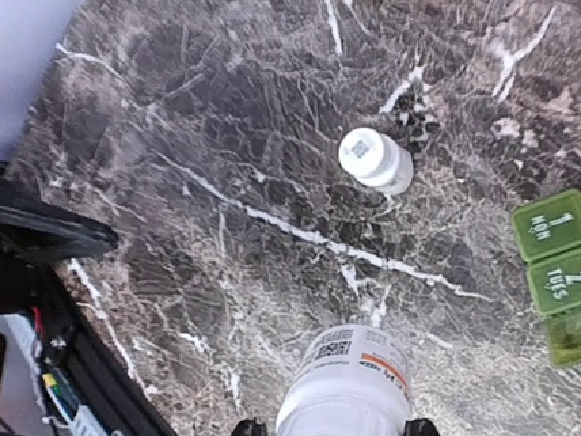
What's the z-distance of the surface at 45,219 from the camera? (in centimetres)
17.5 centimetres
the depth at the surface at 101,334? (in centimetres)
40.9 centimetres
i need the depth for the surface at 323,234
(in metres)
0.298 metres
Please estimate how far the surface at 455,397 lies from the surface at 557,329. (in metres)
0.076 metres
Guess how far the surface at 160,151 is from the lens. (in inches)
15.0 inches
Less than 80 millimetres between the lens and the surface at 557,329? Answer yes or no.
no
